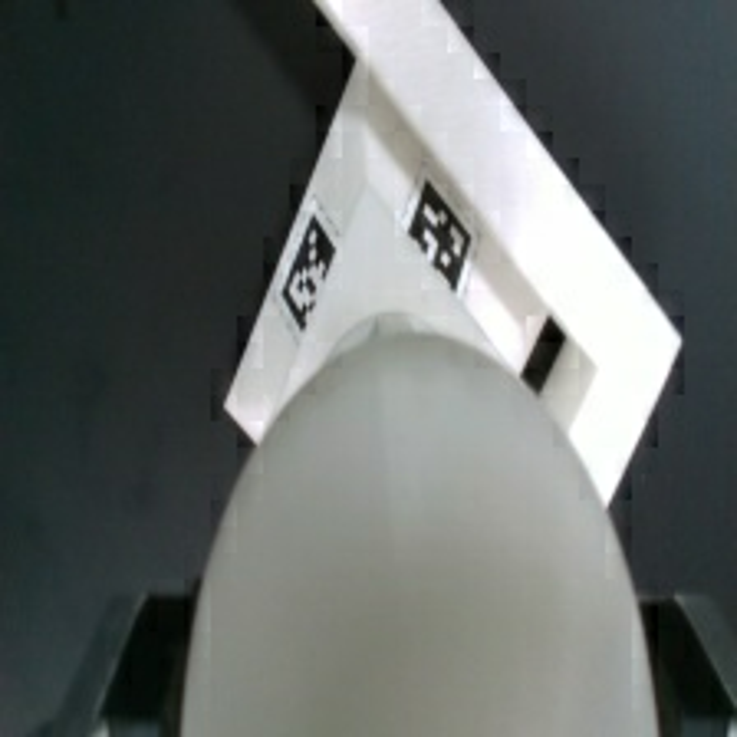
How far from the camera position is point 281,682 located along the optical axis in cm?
6.2

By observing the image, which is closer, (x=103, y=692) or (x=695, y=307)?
(x=103, y=692)

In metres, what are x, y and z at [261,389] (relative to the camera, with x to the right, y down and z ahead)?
(-0.041, 0.006, 0.189)

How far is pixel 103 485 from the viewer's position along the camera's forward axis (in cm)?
20.6

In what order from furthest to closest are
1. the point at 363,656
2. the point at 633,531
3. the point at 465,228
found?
the point at 633,531, the point at 465,228, the point at 363,656

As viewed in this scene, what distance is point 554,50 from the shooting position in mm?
185

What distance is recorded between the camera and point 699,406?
20.1cm

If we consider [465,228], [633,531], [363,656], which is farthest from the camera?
[633,531]

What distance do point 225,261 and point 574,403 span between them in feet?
0.420

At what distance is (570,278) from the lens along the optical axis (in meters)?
0.166

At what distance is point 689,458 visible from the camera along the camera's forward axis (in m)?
0.203

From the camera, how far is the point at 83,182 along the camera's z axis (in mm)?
192

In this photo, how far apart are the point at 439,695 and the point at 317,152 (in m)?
0.148

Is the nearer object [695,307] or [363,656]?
[363,656]

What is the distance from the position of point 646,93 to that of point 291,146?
12.8 centimetres

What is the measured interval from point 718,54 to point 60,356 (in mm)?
251

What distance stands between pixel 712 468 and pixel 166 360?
0.699ft

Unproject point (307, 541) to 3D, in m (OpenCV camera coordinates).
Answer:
(-0.008, 0.012, 0.064)

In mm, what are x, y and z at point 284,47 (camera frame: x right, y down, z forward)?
(-32, -63, 186)

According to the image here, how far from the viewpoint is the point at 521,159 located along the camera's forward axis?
16.1cm

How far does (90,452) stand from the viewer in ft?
0.671

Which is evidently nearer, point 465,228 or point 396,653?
point 396,653

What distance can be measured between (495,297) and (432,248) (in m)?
0.026
